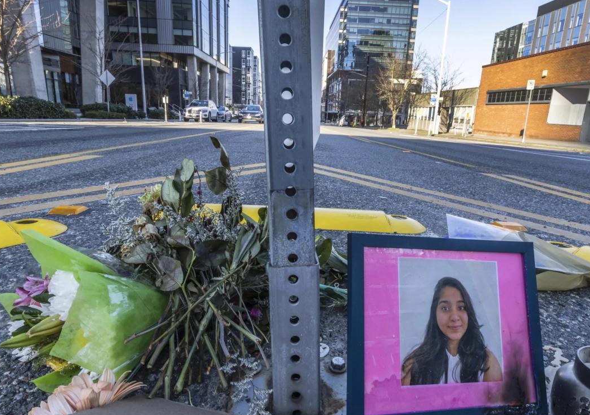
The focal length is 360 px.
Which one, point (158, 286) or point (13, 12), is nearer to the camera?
point (158, 286)

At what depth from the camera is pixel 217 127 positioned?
59.8 feet

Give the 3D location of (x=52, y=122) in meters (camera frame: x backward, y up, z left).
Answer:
(-15.12, 3.42, 9.70)

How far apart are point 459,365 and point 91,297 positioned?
99 centimetres

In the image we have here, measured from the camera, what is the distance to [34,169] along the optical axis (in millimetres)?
4635

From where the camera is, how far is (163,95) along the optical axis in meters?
43.7

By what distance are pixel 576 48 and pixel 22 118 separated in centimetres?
3054

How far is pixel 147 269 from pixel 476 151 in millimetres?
12459

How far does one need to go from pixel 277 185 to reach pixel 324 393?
674 millimetres

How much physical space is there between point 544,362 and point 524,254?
473mm

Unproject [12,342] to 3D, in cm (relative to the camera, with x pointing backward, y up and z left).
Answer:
(-103, -38, 78)

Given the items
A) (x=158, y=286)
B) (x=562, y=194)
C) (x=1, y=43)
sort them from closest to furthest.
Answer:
1. (x=158, y=286)
2. (x=562, y=194)
3. (x=1, y=43)

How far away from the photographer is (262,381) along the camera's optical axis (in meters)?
1.08

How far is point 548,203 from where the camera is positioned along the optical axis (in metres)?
3.89

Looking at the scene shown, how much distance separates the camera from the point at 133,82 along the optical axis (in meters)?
44.7

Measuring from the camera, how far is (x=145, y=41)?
45290 millimetres

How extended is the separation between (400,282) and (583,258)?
1.69 metres

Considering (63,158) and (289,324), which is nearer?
(289,324)

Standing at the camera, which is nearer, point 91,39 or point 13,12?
point 13,12

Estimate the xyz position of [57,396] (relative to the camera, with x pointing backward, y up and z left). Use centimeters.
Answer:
(-79, -41, 51)

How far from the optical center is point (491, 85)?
28.8m

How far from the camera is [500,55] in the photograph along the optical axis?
246 feet

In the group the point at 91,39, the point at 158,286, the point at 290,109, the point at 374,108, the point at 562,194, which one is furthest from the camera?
the point at 374,108
